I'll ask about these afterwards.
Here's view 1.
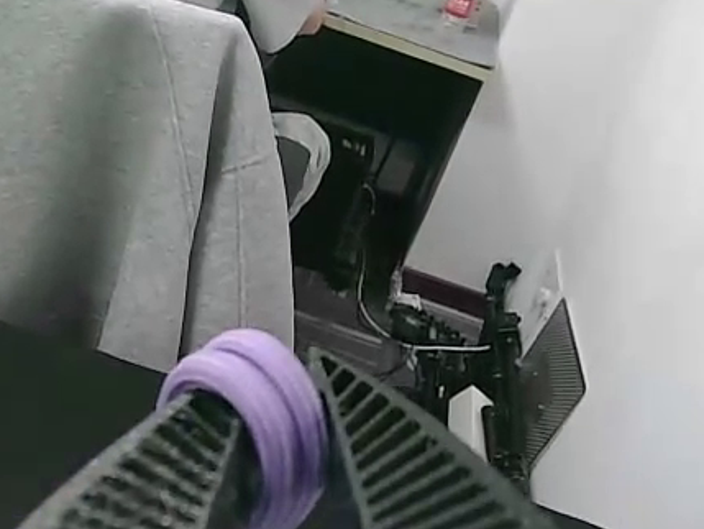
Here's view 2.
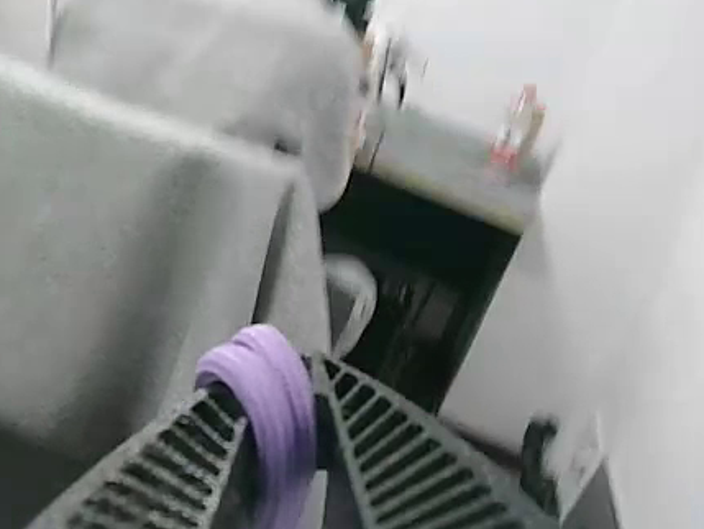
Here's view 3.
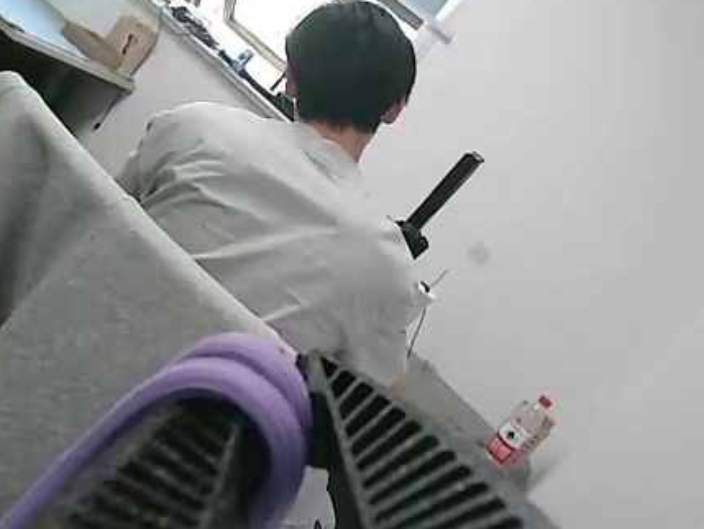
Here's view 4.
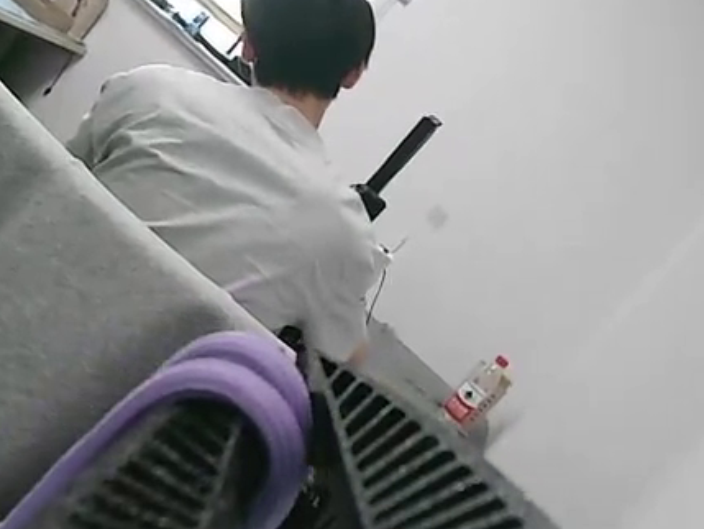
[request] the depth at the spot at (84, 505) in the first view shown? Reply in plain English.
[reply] 0.093 m.
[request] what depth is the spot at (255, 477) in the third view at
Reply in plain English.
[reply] Looks like 0.111 m.
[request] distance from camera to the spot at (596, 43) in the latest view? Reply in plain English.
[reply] It's 2.053 m away.
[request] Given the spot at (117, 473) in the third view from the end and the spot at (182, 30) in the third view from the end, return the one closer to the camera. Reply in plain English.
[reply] The closer one is the spot at (117, 473) in the third view from the end.
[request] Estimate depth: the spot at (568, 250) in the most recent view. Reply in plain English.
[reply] Its depth is about 2.065 m.
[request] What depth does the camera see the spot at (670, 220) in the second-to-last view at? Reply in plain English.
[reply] That's 2.083 m.
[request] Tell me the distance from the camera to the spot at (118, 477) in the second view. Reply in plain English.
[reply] Approximately 0.096 m.
